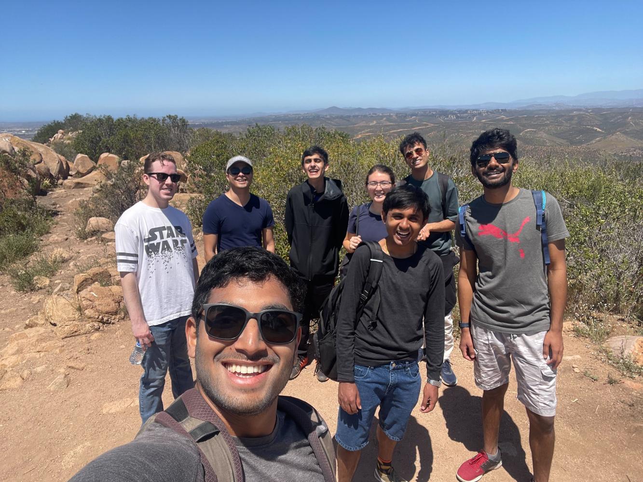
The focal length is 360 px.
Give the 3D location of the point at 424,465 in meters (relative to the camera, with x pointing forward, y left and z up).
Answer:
(2.60, -0.75, -1.63)

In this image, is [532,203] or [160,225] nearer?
[532,203]

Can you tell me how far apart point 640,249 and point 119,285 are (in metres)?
6.93

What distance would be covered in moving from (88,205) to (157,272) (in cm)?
905

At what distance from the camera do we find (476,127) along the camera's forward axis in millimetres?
53406

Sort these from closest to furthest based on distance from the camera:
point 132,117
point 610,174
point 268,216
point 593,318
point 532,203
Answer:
point 532,203 < point 268,216 < point 593,318 < point 610,174 < point 132,117

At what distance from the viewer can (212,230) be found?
9.82ft

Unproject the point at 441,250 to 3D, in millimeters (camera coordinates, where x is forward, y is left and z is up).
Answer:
(2934, -980, -81)

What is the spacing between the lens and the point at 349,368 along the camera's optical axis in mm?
1854

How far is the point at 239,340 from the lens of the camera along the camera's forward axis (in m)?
1.05

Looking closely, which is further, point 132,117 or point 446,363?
point 132,117

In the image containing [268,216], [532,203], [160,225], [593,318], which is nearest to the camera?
[532,203]

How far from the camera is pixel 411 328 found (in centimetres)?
187

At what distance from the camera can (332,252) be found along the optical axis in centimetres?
327

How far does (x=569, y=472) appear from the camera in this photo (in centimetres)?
248

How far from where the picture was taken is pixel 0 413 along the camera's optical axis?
324 cm

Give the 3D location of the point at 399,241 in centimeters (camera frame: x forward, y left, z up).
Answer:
(184, -40, 0)

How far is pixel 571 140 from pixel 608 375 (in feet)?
174

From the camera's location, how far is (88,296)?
15.3 feet

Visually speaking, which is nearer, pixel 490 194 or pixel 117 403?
pixel 490 194

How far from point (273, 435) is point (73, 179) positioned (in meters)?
17.4

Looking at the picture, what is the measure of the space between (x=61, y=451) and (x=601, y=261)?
5870 millimetres

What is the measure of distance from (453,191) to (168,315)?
7.80 ft
